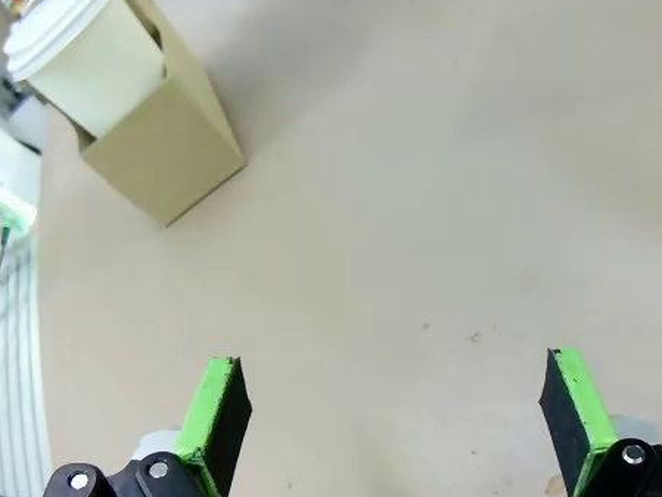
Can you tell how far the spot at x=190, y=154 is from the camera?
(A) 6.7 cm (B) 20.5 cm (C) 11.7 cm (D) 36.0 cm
D
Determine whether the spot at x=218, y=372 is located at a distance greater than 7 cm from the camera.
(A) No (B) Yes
B
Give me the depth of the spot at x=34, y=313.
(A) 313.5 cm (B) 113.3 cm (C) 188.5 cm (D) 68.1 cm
D
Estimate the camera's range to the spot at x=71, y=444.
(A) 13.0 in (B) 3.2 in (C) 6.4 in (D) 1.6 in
A
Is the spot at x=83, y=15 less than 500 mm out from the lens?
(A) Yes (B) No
A
